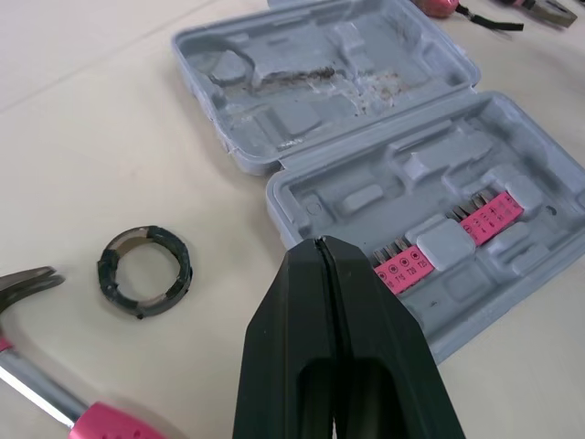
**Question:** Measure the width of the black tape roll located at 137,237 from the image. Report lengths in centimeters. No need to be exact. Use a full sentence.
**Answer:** From the image, the width of the black tape roll located at 137,237 is estimated at 4cm.

